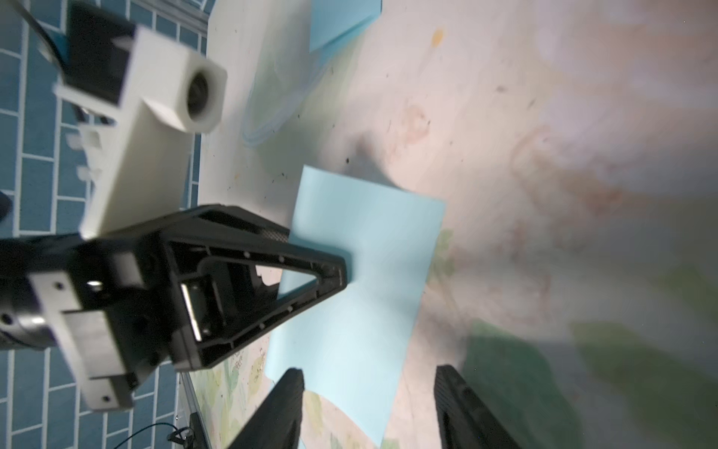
Q1. If you stretched a string from the paper at (x=361, y=296) straight to the spot at pixel (x=582, y=243), how long would it be, in m? Digits only.
A1. 0.094

Q2. Which is closer: the spot at pixel (x=630, y=240), the paper at (x=361, y=296)?
A2. spot at pixel (x=630, y=240)

Q3. Depth estimate for the spot at pixel (x=351, y=404), please. [m] Digits only.
A3. 0.143

Q4. Any idea how far the spot at pixel (x=590, y=235) is from the spot at pixel (x=428, y=361), in m? Digits only.
A4. 0.073

Q5. distance from camera to the spot at pixel (x=395, y=109), in m? Digits only.
A5. 0.131

Q6. Given the spot at pixel (x=590, y=235) and the spot at pixel (x=428, y=361), return the one closer to the camera.
A6. spot at pixel (x=590, y=235)

